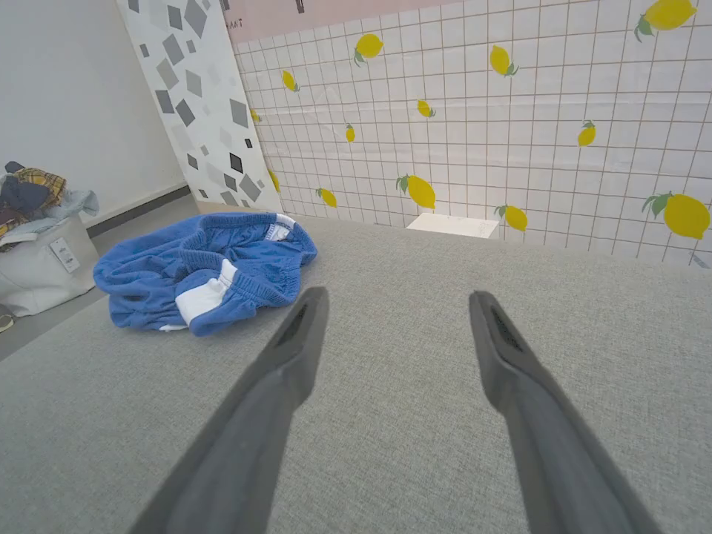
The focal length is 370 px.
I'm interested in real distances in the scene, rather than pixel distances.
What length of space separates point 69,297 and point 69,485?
4.291ft

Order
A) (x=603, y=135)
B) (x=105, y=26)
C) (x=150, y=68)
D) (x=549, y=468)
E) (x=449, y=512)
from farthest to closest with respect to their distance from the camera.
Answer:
(x=105, y=26), (x=150, y=68), (x=603, y=135), (x=449, y=512), (x=549, y=468)

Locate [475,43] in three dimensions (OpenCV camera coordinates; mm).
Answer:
(242, -456, 722)

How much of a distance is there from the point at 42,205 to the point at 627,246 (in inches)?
64.04

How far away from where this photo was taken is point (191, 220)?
16.66 inches

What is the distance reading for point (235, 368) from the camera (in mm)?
289

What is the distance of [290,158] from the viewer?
3.906 feet

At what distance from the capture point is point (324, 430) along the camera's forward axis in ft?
0.741

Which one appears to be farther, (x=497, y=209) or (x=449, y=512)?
(x=497, y=209)

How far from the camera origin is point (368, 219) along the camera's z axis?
1.144 m

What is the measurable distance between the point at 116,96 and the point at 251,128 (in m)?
0.944

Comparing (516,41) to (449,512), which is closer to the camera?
(449,512)

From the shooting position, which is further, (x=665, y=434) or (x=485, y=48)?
(x=485, y=48)

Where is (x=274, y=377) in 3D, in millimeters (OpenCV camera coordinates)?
(-17, 23, 78)

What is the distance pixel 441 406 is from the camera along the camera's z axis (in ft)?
0.728

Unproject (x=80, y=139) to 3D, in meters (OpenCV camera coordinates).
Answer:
(-1.191, -0.551, 1.642)

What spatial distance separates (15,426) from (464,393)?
347mm

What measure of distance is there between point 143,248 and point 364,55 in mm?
719

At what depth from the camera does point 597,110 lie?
2.157 feet

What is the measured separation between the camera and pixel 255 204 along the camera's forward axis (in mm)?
1423

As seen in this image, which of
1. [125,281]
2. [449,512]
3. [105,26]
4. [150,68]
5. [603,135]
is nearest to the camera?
[449,512]

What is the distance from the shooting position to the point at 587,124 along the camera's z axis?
2.230 feet

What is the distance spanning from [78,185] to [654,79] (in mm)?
2065
